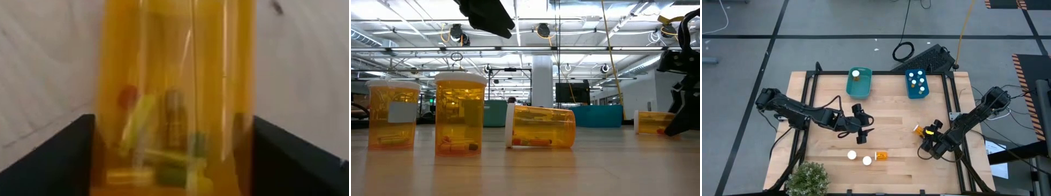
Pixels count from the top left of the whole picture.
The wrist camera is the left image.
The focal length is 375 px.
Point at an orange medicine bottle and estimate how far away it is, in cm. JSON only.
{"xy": [175, 62], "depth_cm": 8.5}
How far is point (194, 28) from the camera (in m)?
0.087
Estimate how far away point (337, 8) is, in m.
0.144
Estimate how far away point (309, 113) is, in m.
0.127
